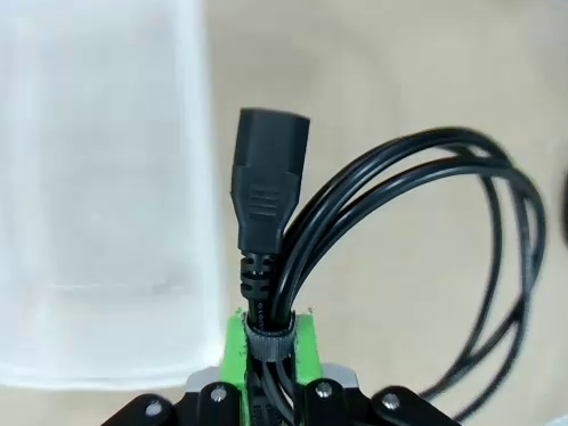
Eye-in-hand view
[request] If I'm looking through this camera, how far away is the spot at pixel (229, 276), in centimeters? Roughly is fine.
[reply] 38 centimeters.
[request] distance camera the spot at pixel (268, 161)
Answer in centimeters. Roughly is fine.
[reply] 12 centimeters.
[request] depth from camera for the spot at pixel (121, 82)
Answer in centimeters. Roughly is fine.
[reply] 34 centimeters.
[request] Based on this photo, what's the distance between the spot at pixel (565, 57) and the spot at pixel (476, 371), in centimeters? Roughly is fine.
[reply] 41 centimeters.
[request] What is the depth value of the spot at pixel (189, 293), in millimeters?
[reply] 372 millimeters.
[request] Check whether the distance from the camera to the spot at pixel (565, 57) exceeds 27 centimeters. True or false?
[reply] True.
